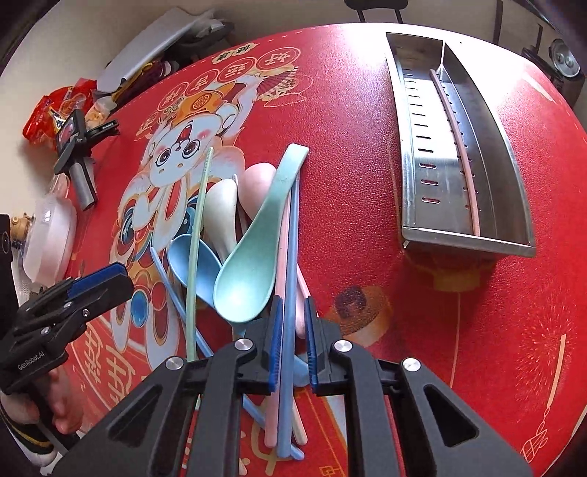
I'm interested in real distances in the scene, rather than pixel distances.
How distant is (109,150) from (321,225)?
0.523 meters

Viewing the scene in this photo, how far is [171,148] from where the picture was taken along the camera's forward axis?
255 millimetres

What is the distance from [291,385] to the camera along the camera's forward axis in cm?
11.4

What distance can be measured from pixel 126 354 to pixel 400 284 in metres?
0.280

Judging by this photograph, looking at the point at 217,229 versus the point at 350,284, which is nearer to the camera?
the point at 350,284

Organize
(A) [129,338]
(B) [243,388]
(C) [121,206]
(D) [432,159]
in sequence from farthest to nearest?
(C) [121,206]
(A) [129,338]
(D) [432,159]
(B) [243,388]

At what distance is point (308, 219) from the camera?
0.548 feet

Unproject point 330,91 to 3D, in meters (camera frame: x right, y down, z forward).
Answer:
(0.042, -0.168, 0.206)

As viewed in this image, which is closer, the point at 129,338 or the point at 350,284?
the point at 350,284

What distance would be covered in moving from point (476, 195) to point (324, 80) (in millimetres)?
207

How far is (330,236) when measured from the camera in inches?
6.24

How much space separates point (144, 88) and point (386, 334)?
0.918 m

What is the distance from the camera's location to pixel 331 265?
0.499 feet

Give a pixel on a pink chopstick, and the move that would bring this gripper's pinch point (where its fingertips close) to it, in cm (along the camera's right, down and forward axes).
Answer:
(281, 257), offset (-0.8, -2.8, 1.8)

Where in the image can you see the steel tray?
(466, 235)

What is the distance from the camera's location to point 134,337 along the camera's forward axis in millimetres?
184

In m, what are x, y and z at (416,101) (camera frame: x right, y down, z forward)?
(0.128, -0.147, 0.171)

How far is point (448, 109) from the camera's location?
0.158 metres

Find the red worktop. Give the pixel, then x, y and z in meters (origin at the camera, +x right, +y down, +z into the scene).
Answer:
[367,147], at (0.064, -0.082, 0.172)

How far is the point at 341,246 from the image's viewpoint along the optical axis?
0.154 meters
